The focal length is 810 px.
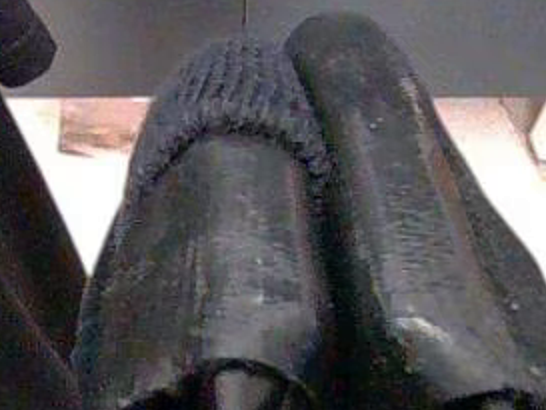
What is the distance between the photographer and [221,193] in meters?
0.06

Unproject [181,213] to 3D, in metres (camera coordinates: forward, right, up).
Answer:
(0.061, -0.007, -0.001)

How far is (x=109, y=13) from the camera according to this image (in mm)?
638

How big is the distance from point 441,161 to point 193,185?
0.02 m

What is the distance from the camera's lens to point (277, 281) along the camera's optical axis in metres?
0.06

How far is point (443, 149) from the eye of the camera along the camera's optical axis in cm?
7.4

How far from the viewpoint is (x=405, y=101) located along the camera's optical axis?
0.07 meters

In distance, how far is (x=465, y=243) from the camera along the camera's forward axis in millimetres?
64

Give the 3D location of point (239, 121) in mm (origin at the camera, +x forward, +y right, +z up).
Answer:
(67, -3, 7)

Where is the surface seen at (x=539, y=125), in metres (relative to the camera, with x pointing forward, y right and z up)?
(0.957, 0.300, 0.093)

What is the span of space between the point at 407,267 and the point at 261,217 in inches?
0.43

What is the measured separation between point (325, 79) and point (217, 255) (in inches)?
1.00

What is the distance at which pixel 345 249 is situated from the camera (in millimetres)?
62

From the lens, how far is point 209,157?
2.56 inches

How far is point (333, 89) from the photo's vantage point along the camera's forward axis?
0.07 meters
